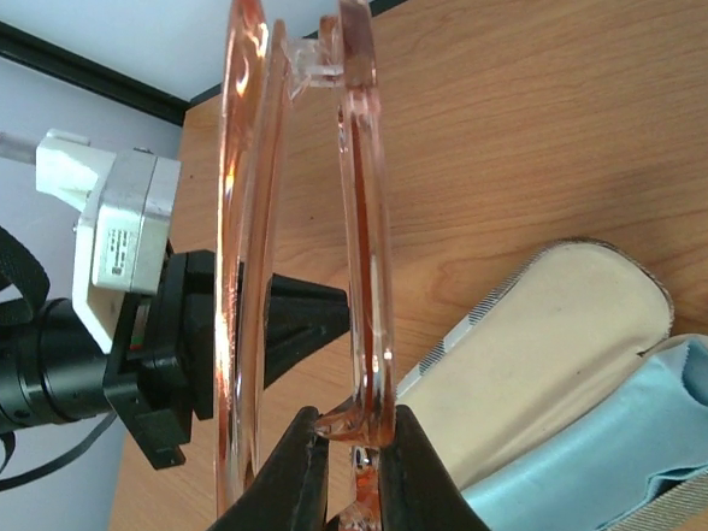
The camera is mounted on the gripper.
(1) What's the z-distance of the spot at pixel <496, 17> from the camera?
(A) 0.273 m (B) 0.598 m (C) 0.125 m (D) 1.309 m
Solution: (A)
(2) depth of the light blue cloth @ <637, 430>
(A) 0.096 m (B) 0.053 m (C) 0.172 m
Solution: (C)
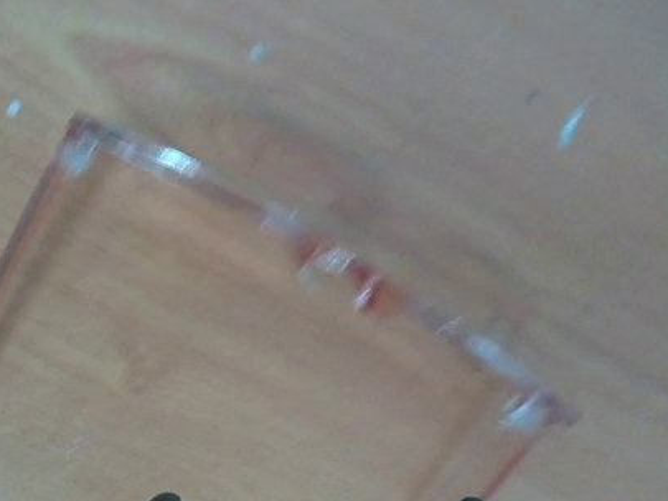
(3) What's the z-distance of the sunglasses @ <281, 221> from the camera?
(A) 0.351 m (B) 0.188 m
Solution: (B)
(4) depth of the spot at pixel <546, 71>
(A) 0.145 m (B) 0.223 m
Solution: (B)
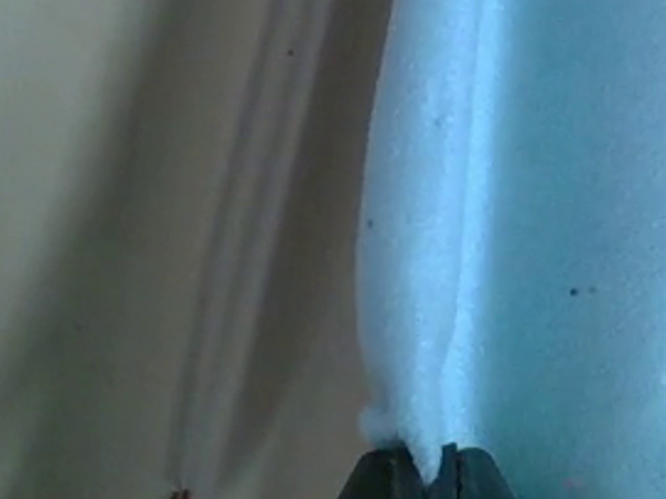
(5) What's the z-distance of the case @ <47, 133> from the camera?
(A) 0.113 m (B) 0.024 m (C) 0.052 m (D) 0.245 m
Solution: (A)
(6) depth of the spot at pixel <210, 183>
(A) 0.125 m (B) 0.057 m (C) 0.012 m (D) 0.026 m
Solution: (A)
